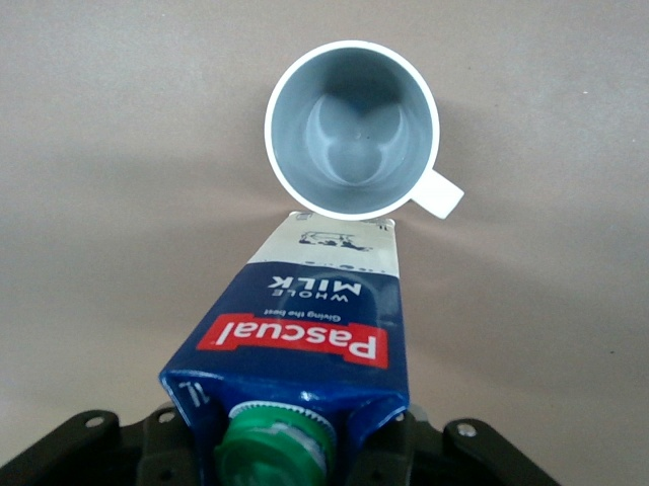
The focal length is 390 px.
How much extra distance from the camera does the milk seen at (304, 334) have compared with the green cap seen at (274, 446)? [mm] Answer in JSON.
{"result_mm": 26}
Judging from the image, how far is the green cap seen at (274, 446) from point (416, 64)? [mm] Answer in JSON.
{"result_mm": 249}
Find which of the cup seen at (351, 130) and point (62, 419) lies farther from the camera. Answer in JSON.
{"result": "point (62, 419)"}
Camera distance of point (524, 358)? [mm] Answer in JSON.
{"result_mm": 308}
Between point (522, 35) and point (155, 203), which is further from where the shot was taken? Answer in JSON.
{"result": "point (155, 203)"}
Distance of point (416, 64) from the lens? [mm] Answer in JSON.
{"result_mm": 260}
